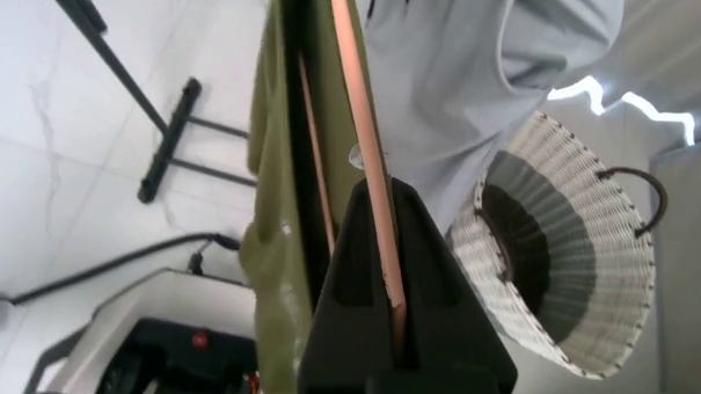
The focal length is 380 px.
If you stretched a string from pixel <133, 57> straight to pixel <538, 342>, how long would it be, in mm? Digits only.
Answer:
1338
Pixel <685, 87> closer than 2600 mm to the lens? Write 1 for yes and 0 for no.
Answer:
1
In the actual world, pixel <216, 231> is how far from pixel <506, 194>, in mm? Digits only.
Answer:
826
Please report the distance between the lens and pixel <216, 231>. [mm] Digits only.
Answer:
1063
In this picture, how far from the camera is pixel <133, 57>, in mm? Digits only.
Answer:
1167
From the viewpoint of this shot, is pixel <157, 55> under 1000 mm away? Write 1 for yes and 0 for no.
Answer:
0
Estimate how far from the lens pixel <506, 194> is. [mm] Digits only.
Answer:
1045
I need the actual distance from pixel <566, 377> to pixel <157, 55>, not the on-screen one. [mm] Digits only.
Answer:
1602
